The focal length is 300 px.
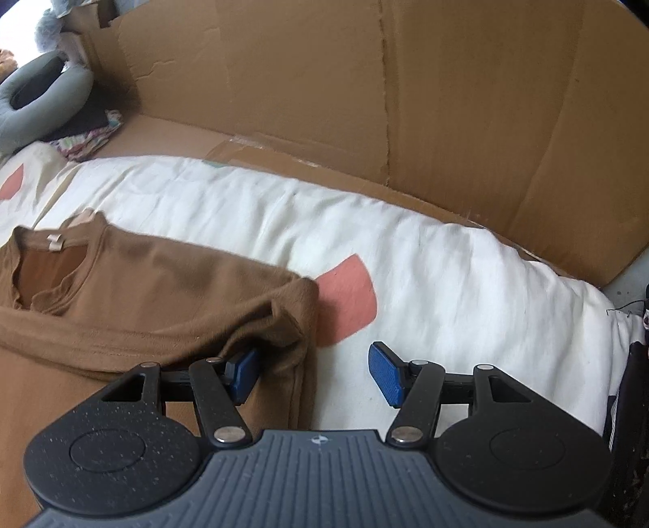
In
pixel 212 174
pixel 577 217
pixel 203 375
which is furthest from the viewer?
pixel 212 174

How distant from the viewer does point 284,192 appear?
0.253 metres

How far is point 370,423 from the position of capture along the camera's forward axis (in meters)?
0.145

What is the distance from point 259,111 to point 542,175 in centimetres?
28.8

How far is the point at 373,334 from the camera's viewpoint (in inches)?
6.84

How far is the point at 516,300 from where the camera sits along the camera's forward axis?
6.45 inches

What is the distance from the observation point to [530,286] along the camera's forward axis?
0.542 feet

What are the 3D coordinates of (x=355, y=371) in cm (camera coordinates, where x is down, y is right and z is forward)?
(5.4, 1.8, 16.2)

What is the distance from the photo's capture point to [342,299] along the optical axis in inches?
7.42

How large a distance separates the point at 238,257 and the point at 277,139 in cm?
17.8

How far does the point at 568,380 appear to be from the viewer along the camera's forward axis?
135 mm

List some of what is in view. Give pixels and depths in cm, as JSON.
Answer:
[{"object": "cardboard", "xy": [365, 101], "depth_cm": 21.4}]

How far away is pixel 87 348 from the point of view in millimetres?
166

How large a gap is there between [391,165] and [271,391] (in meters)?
0.207

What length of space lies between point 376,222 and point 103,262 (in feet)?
0.767

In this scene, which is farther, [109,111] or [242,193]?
[109,111]

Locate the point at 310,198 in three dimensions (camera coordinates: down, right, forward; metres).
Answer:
(-0.065, -0.010, 0.247)

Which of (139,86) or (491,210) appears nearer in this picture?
(491,210)
